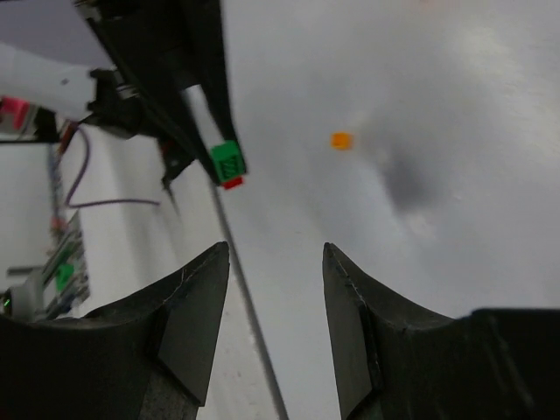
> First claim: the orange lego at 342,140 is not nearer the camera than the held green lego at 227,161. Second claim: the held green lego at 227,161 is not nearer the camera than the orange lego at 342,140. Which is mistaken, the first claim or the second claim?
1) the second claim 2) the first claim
1
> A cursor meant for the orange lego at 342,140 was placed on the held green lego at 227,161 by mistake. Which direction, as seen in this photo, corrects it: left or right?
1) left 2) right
2
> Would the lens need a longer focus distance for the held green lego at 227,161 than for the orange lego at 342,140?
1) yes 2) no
2
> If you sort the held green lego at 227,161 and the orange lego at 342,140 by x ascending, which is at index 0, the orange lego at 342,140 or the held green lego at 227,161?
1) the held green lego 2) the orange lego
1
